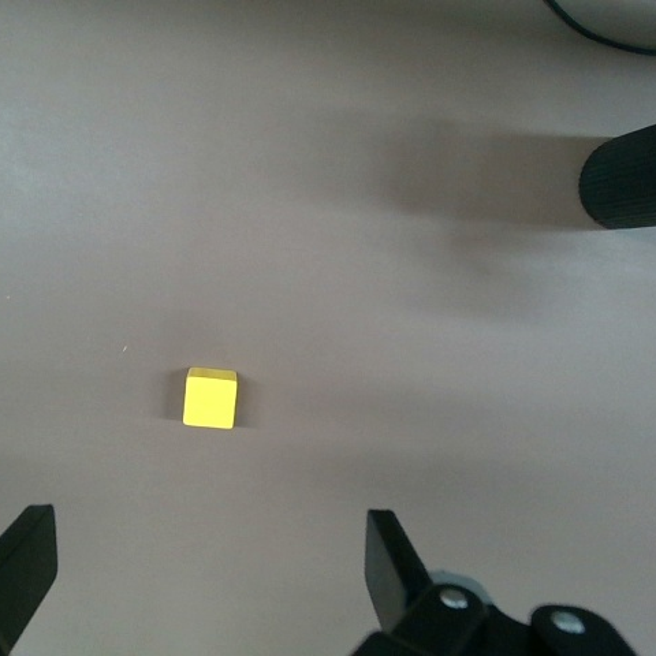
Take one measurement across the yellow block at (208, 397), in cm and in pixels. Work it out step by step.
Actual span: about 4.9 cm
Opposite edges: (185, 396), (235, 400)
Apparent span = sqrt((235 - 185)^2 + (400 - 396)^2) = 50 px
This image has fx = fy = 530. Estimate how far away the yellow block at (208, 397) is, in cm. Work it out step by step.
Distance = focal length * actual span / apparent span = 530 * 4.9 / 50 = 51.9 cm
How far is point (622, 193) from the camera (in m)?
0.481
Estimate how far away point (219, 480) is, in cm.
58.2
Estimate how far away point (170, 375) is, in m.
0.564
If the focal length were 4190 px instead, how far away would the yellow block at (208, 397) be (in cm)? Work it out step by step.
Distance = focal length * actual span / apparent span = 4190 * 4.9 / 50 = 410.6 cm
